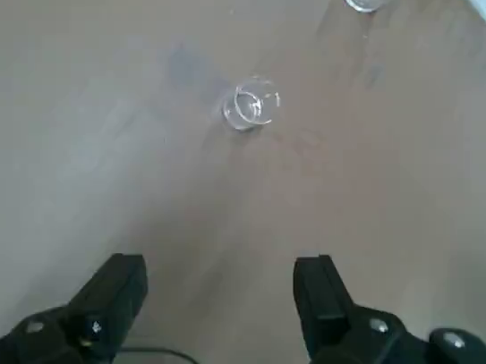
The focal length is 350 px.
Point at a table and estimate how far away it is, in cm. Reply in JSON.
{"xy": [91, 114], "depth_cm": 35.6}
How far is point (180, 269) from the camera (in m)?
0.372
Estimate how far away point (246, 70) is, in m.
0.417
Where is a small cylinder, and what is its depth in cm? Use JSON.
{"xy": [251, 103], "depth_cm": 41.5}
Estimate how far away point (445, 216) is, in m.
0.499
